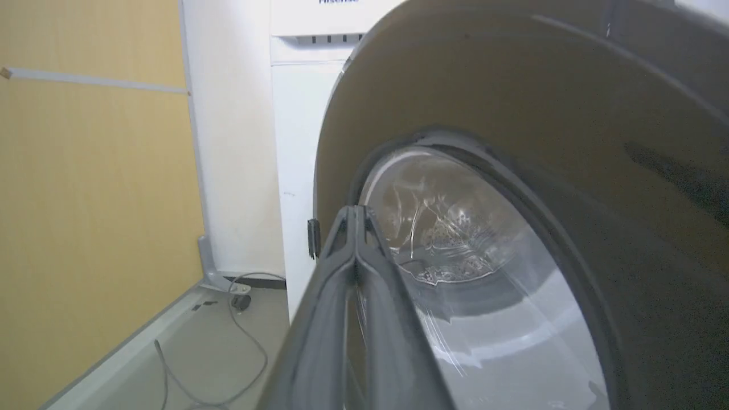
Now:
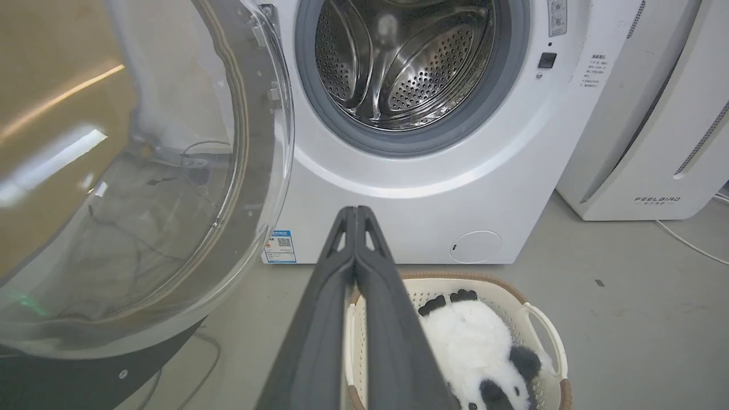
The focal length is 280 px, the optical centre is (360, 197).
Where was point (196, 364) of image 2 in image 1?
out of view
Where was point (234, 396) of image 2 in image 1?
out of view
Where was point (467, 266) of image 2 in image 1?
out of view
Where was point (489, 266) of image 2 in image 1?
out of view
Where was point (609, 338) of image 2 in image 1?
out of view
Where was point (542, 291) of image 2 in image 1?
out of view
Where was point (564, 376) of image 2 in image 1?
out of view
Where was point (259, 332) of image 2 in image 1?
out of view
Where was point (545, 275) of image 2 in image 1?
out of view
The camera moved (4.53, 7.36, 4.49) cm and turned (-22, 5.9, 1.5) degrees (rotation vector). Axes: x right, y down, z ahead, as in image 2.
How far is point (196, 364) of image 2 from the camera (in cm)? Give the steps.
In image 1: out of view, so can't triangulate
Depth ≈ 52.0 cm
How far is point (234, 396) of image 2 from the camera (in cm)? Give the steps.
In image 1: out of view, so can't triangulate
Depth ≈ 47.9 cm
